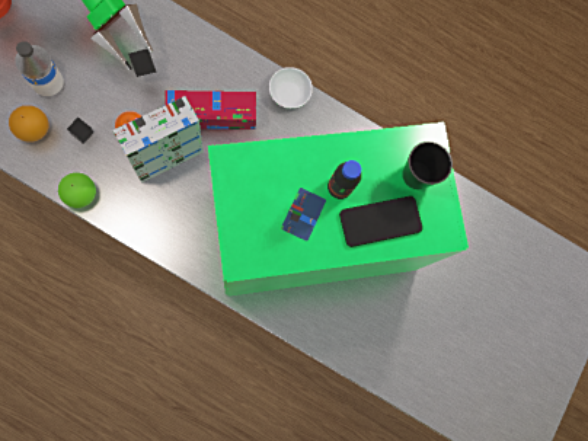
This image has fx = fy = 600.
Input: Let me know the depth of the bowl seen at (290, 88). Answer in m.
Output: 1.47 m.
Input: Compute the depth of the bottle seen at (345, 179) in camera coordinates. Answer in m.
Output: 1.01 m.
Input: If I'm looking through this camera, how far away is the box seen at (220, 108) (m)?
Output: 1.38 m.
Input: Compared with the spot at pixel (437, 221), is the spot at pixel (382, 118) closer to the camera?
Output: No.
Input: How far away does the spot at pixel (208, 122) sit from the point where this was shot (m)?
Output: 1.39 m.
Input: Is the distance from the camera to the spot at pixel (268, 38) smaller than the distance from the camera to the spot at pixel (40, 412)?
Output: No.
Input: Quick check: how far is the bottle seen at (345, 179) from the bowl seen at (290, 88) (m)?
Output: 0.54 m.
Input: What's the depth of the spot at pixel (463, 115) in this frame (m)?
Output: 2.52 m.
